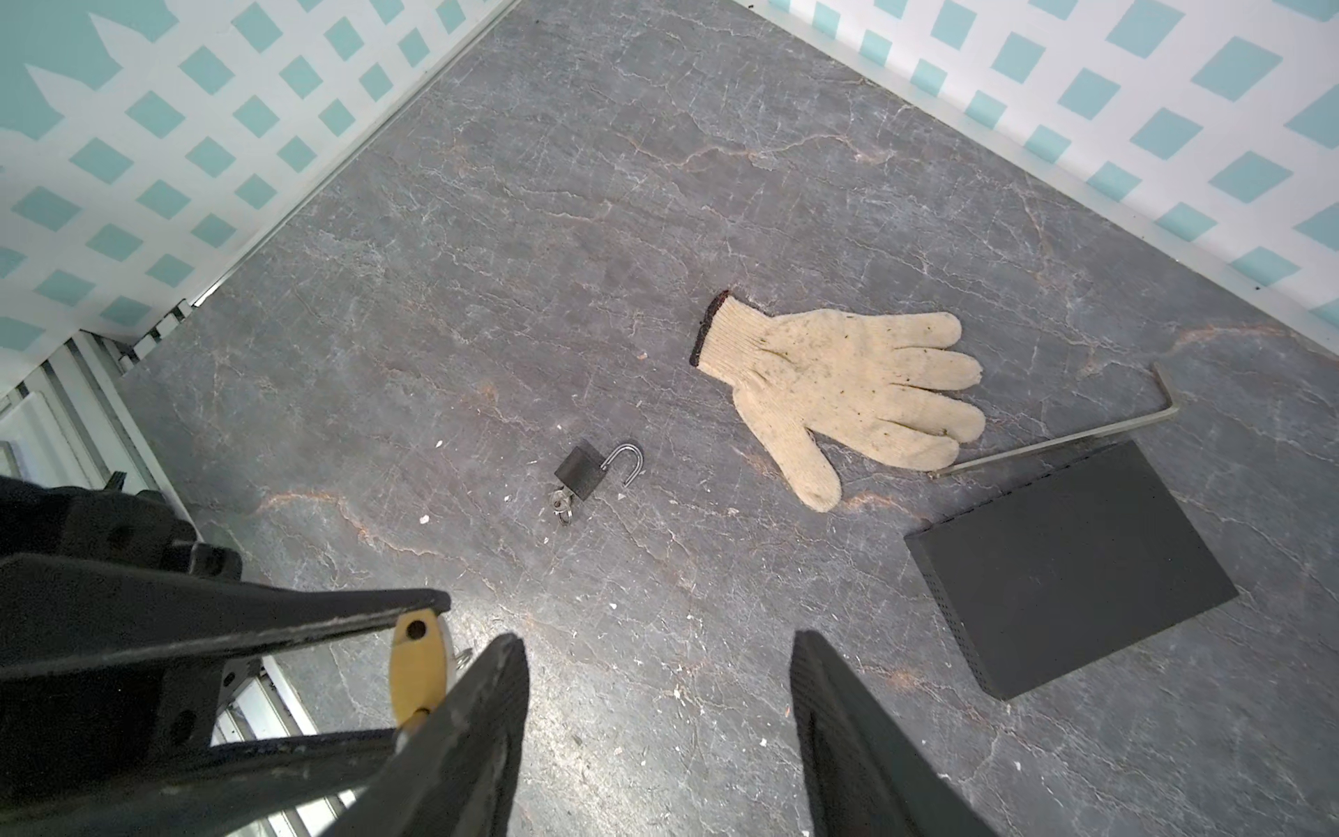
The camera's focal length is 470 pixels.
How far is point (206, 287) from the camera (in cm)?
55.0
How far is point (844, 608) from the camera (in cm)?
33.5
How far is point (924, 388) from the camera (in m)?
0.365
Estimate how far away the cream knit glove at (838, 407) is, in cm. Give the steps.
Real span ≈ 18.6 cm
Edges: (733, 397), (985, 422)
Span in the image = √((985 − 733)² + (422 − 397)²) = 253 px
Distance from the camera = focal length × real span / span in the image = 470 × 18.6 / 253 = 34.6 cm
